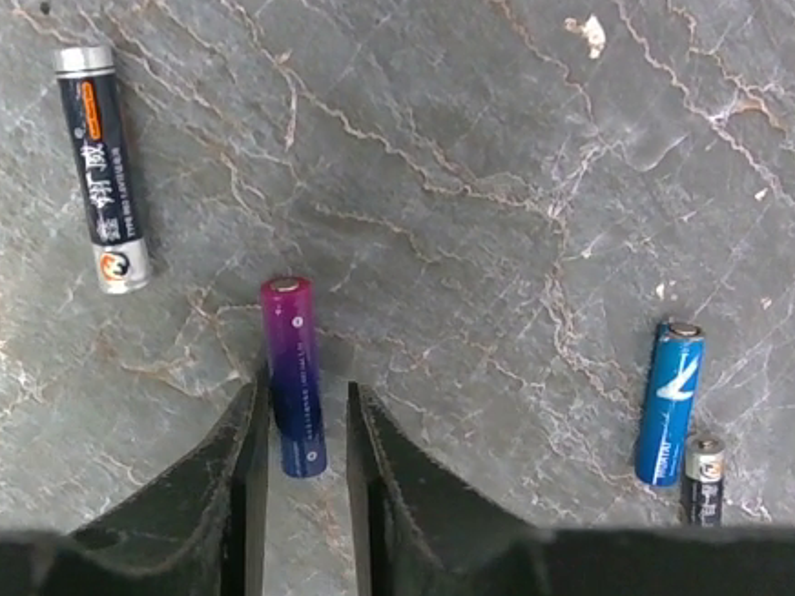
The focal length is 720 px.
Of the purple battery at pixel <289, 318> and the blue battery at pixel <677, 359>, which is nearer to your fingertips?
Pretty sure it's the purple battery.

